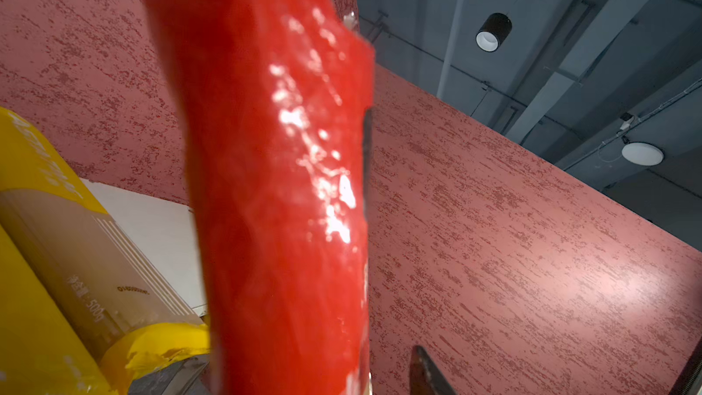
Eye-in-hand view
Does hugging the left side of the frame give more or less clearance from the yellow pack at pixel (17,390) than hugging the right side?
less

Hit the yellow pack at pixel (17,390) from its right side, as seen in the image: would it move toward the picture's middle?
no

